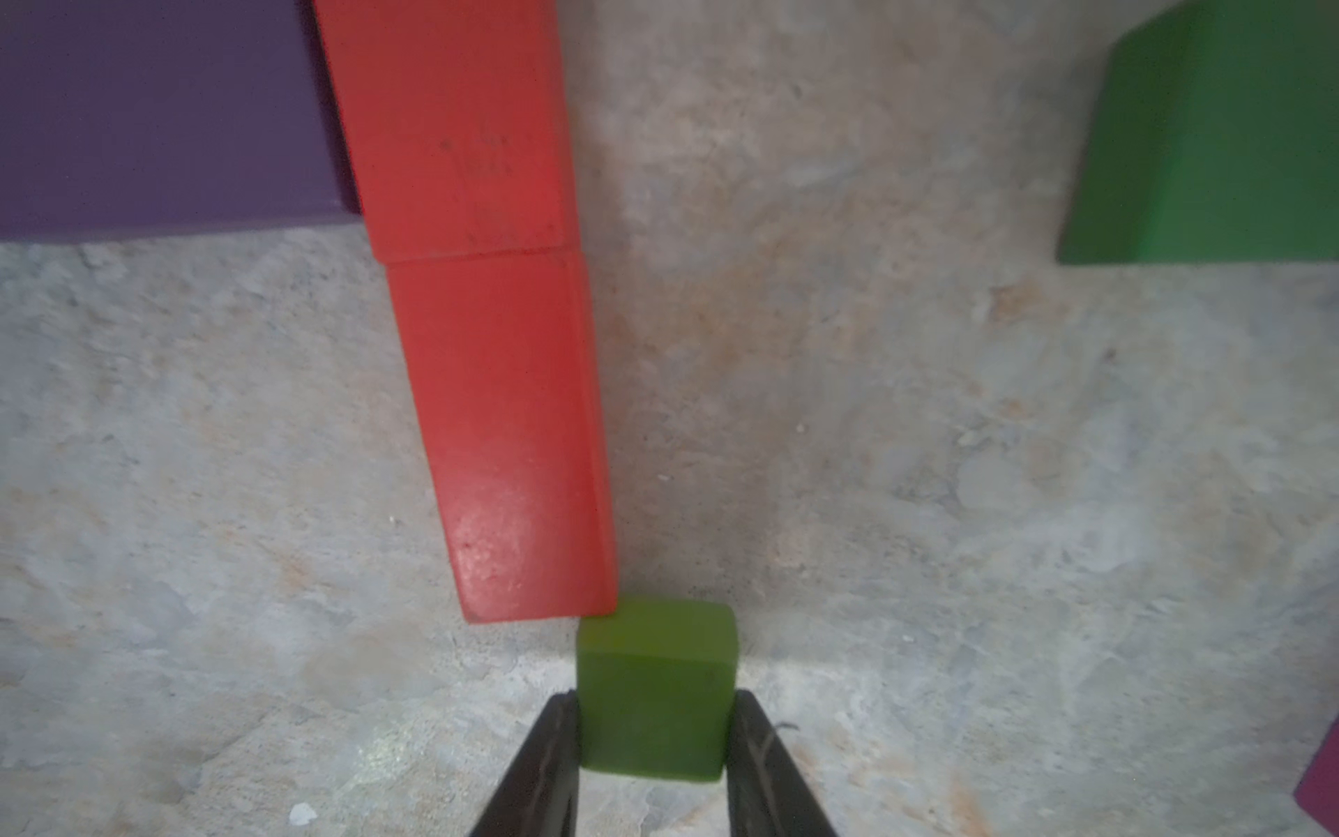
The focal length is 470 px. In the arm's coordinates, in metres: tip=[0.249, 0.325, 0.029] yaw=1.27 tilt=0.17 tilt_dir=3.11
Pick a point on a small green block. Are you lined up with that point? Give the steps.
Small green block: at (655, 674)
Where the gripper would land: (654, 707)
Offset right in the image ≈ 0.000 m
Offset up in the image ≈ 0.013 m
Image right, in the arm's axes = (cos(yaw), sin(yaw)) = (cos(1.27), sin(1.27)) = (0.296, 0.955)
Image up, in the arm's axes = (-sin(yaw), cos(yaw)) = (-0.955, 0.296)
Move = offset right × image right + offset up × image up = 0.000 × (0.296, 0.955) + 0.013 × (-0.955, 0.296) = (-0.012, 0.004) m
Goal = tip + move = (0.249, 0.325) + (-0.012, 0.004) = (0.237, 0.329) m
Length of the move = √((-0.012)² + 0.004²) = 0.013 m
Lined up (within 0.02 m)? 0.013 < 0.02, so yes
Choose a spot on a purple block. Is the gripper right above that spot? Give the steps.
Purple block: at (159, 116)
Where the gripper would land: (654, 707)
Offset right in the image ≈ -0.069 m
Offset up in the image ≈ 0.097 m
Image right, in the arm's axes = (cos(yaw), sin(yaw)) = (cos(1.27), sin(1.27)) = (0.296, 0.955)
Image up, in the arm's axes = (-sin(yaw), cos(yaw)) = (-0.955, 0.296)
Move = offset right × image right + offset up × image up = -0.069 × (0.296, 0.955) + 0.097 × (-0.955, 0.296) = (-0.113, -0.037) m
Goal = tip + move = (0.249, 0.325) + (-0.113, -0.037) = (0.136, 0.288) m
Length of the move = √((-0.113)² + (-0.037)²) = 0.119 m
Lined up (within 0.02 m)? 0.119 ≥ 0.02, so no
